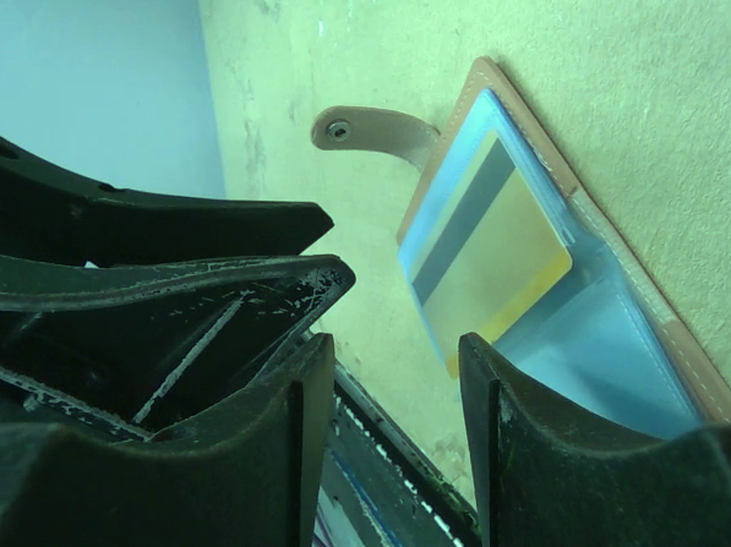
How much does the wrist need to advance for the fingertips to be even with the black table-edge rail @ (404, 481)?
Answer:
1.1 cm
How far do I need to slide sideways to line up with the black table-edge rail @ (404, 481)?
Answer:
0.4 cm right
